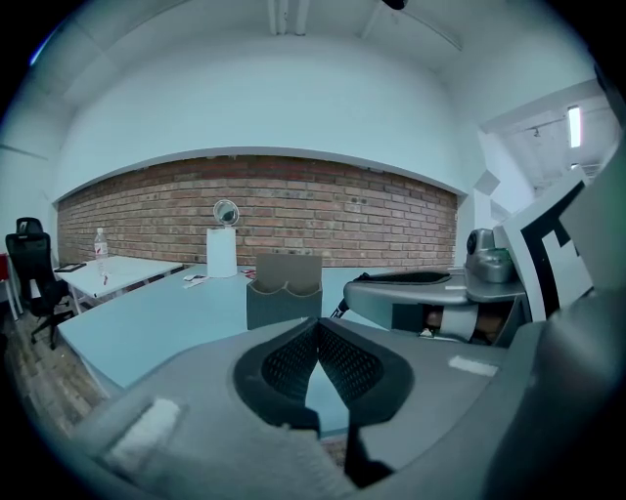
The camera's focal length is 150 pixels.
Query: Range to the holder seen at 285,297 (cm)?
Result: 27.4 cm.
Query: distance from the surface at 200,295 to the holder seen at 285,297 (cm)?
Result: 32.3 cm.
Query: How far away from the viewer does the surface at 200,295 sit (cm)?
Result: 38.2 cm.
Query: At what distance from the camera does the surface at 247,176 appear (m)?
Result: 0.754 m.
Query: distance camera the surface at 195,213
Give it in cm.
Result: 72.0 cm.
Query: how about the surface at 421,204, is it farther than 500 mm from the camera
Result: Yes.
